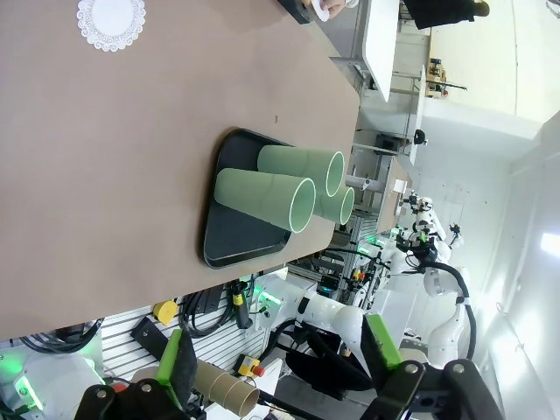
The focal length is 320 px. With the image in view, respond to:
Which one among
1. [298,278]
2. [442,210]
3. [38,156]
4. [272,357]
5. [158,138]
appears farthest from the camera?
[442,210]

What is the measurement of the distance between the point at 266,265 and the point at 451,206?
184.77 inches

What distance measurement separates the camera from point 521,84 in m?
3.37

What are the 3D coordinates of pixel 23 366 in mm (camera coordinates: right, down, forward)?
(-428, 256, 361)

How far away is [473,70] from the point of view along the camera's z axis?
373.7 cm

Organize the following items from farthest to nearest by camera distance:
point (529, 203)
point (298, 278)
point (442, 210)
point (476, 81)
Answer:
point (442, 210) → point (476, 81) → point (529, 203) → point (298, 278)

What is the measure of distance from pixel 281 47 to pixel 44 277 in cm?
59.3

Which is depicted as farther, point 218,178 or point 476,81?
point 476,81

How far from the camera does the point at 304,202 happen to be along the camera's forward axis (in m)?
0.53

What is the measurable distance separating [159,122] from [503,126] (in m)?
4.11

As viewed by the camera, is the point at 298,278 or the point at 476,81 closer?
the point at 298,278

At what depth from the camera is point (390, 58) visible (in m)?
1.52

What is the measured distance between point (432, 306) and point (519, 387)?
231.0cm

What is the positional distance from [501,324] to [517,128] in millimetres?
2432

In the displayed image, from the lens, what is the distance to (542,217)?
2753mm

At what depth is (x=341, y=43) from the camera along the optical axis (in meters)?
2.64

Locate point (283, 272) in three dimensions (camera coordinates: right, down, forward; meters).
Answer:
(0.019, 0.225, 1.197)

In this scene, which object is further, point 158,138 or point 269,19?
point 269,19

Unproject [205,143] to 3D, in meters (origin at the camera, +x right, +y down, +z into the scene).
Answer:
(-0.117, -0.112, 0.495)

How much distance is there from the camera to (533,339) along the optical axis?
2.20 m

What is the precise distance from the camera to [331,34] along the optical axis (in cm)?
255.8

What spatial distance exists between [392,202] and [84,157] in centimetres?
256.7

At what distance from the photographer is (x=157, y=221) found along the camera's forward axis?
44.7cm
